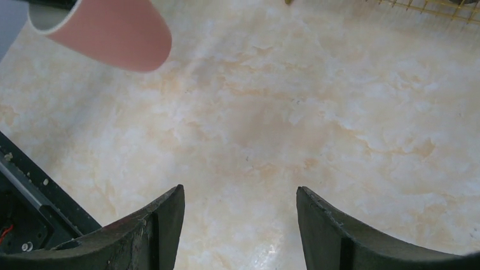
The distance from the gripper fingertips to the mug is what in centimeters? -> Roughly 17.9 centimetres.
